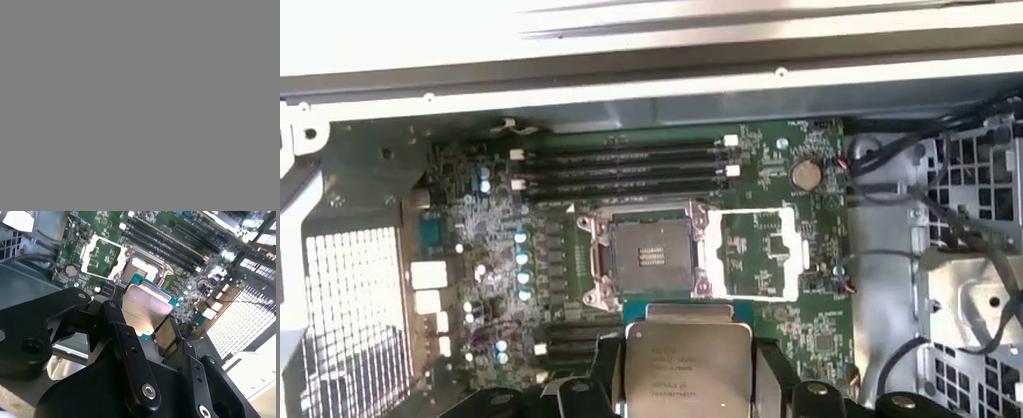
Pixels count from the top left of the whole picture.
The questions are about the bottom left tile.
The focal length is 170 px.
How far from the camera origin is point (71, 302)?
3.70 inches

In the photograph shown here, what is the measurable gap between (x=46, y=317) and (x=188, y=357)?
77mm

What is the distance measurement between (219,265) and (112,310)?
0.27 meters

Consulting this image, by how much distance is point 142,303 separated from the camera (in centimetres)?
13.4

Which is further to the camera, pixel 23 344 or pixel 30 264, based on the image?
pixel 30 264

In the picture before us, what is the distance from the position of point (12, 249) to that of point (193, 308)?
1.119ft

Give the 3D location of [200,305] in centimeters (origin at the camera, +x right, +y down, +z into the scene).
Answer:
(12.6, -1.7, 34.2)

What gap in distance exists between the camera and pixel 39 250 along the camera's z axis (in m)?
0.31

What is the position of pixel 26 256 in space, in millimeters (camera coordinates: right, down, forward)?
(-203, -106, 307)

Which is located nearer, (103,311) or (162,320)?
(103,311)

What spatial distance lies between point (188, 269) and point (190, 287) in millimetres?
33

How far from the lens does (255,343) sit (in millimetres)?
226

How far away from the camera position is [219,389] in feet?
0.32

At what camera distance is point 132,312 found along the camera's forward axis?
0.14 m

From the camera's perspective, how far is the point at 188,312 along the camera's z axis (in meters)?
0.35

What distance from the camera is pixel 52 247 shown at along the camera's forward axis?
0.996ft

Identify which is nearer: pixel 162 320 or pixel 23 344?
pixel 23 344
